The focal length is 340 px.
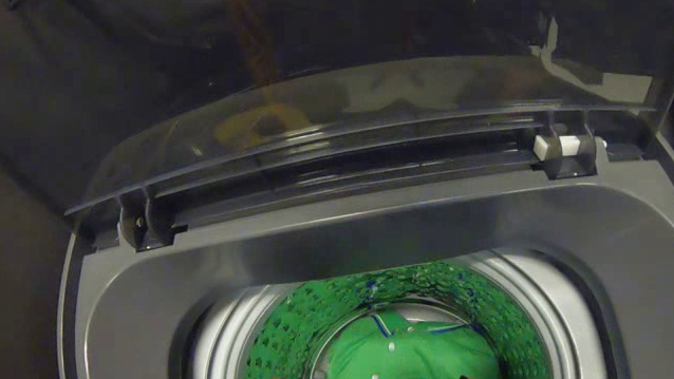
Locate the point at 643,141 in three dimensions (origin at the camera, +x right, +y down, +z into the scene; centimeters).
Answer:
(18.1, -4.5, 14.1)

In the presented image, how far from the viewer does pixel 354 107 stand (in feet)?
0.500

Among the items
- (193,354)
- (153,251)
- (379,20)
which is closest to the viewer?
(379,20)

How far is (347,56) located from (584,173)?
126 mm

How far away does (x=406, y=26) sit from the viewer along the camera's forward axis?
124 millimetres

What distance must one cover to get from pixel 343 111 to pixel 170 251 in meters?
0.123

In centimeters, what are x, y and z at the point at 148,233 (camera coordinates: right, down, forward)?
(-11.1, 2.4, 17.5)

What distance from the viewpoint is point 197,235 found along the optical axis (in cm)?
17.1

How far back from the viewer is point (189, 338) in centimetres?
20.2

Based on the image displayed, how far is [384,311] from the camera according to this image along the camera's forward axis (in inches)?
7.87

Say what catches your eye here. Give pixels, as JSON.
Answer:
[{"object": "round green perforated drum", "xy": [284, 334]}]

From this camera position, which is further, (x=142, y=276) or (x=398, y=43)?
(x=142, y=276)

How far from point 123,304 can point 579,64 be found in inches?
11.74

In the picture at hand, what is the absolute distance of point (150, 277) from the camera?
0.586 feet

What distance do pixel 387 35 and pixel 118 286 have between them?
211 millimetres

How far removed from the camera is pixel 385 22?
12.4cm

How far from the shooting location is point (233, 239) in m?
0.162

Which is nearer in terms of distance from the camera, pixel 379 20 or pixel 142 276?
pixel 379 20
